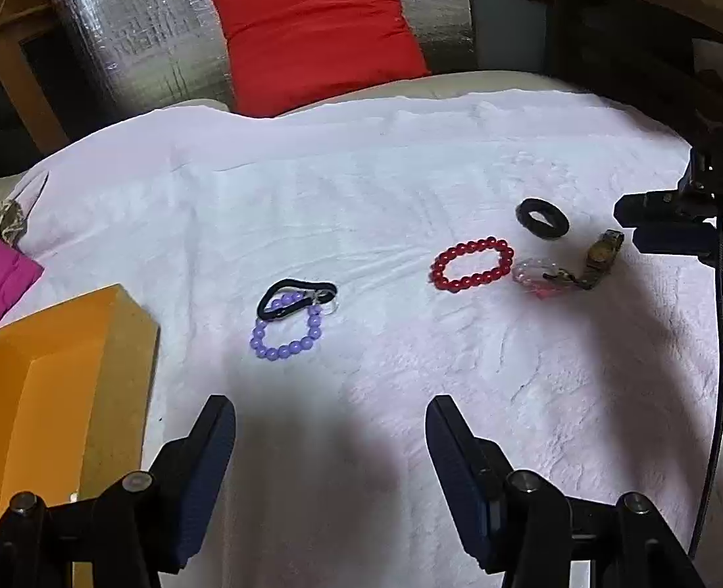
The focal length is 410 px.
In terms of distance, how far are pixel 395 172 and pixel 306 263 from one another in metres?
0.156

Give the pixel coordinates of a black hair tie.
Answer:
[291, 297]

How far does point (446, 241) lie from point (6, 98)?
3.431ft

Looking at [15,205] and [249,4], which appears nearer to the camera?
[15,205]

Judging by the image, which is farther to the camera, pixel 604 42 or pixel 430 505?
pixel 604 42

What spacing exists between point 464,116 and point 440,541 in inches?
19.19

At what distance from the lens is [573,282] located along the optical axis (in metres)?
0.294

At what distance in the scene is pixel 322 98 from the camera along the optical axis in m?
0.725

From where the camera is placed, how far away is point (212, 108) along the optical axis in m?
0.642

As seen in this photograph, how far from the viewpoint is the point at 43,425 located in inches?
11.19

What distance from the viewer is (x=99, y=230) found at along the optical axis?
0.534 meters

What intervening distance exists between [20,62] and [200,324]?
2.932 feet

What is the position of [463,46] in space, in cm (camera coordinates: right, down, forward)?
(28.1, -64.9, 90.0)

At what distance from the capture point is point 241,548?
0.205 metres

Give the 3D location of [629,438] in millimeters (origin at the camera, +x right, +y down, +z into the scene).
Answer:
(174, 90, 205)

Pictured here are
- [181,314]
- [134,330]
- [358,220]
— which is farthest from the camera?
[358,220]

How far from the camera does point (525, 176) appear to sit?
0.389m

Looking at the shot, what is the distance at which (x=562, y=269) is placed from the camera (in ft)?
0.995
